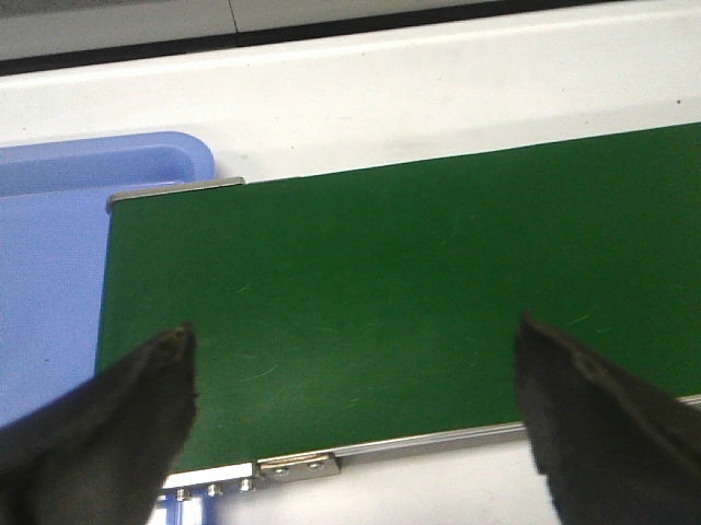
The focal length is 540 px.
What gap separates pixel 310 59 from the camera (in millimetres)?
430

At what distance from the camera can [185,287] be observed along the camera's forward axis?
275 mm

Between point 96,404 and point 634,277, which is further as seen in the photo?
point 634,277

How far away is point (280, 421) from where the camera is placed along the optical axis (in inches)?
9.51

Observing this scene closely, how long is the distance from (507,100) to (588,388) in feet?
1.130

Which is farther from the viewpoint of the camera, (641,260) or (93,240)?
(93,240)

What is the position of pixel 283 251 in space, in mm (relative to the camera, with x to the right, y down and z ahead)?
(-35, 5, 281)

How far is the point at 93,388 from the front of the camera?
8.2 centimetres

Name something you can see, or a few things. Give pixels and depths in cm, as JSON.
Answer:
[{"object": "blue tray", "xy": [65, 240], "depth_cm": 36.2}]

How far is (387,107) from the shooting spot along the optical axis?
1.317 ft

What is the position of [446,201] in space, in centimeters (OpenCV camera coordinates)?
(5.2, -2.1, 29.2)

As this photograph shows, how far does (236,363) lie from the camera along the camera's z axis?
0.837 feet

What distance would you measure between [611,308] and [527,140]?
15.7 cm

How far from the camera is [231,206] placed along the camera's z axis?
295mm

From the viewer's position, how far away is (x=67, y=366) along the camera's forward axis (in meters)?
0.327

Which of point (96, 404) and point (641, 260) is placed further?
point (641, 260)

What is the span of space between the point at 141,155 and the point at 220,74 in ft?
0.340

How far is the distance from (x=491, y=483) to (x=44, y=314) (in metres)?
0.282
